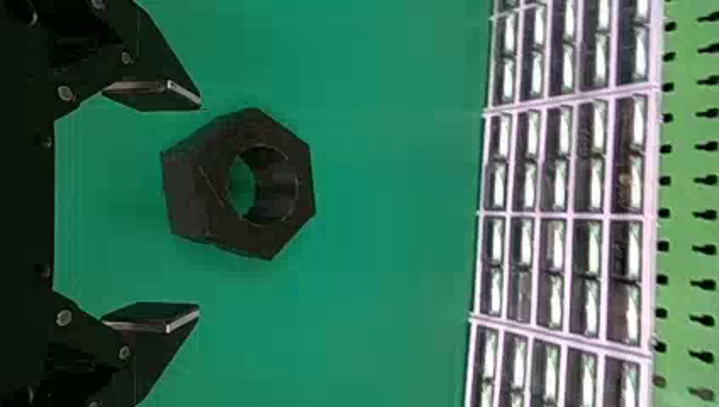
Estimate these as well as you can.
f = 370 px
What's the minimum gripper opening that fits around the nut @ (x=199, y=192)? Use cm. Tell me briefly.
In reality, the nut @ (x=199, y=192) is 9.2 cm wide.
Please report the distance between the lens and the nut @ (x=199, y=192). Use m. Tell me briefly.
Looking through the camera, the nut @ (x=199, y=192) is about 0.204 m away.
